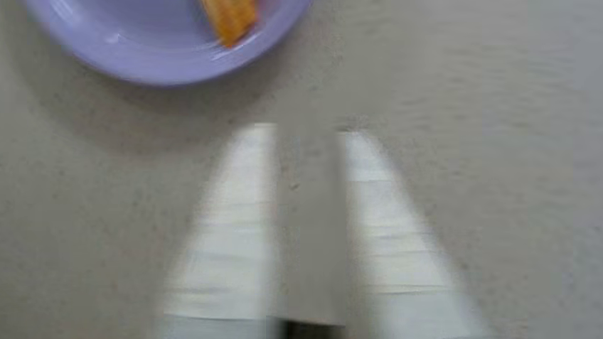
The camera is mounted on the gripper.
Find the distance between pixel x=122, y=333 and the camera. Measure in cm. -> 34.8
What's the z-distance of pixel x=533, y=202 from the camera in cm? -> 29.9
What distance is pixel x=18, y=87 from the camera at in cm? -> 30.1
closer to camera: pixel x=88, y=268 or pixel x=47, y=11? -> pixel x=47, y=11
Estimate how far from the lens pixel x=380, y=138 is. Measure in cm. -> 29.7
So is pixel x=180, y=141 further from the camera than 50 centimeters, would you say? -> no
